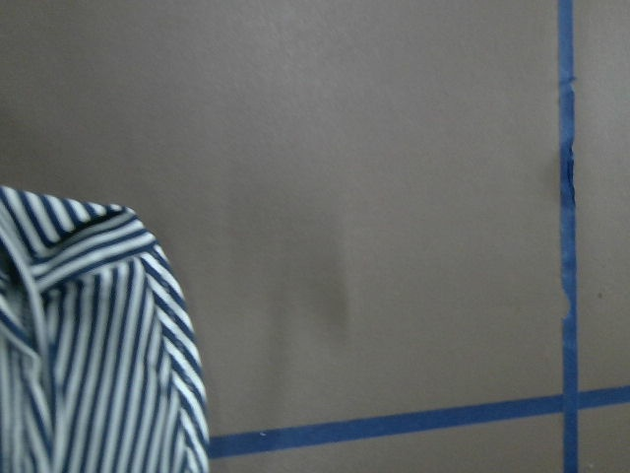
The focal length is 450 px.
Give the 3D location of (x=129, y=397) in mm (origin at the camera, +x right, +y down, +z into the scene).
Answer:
(-75, 66, 184)

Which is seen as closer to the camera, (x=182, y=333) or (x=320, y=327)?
(x=182, y=333)

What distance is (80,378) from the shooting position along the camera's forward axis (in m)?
0.180

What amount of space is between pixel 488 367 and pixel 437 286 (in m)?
0.053

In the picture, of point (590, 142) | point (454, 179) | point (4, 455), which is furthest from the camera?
point (590, 142)

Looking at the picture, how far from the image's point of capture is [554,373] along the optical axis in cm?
25.1

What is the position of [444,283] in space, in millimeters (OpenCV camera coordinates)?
(66, 25, 233)

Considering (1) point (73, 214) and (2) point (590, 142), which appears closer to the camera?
(1) point (73, 214)

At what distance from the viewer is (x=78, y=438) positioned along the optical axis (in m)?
0.180

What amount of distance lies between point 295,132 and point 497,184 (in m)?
0.112

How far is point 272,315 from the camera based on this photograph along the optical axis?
20.9cm

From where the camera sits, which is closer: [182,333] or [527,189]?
[182,333]

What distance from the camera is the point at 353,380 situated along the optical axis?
0.719 ft

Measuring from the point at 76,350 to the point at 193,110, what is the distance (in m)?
0.110

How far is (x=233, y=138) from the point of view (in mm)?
206

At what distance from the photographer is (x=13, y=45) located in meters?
0.182

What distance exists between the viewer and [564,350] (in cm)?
25.3

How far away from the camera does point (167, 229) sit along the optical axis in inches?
7.76

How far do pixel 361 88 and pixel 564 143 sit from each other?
123 mm

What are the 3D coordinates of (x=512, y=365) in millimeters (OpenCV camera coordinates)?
(105, 70, 244)

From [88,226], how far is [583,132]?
0.261 m

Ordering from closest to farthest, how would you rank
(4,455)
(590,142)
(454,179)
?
(4,455) → (454,179) → (590,142)

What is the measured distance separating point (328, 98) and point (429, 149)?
0.058m
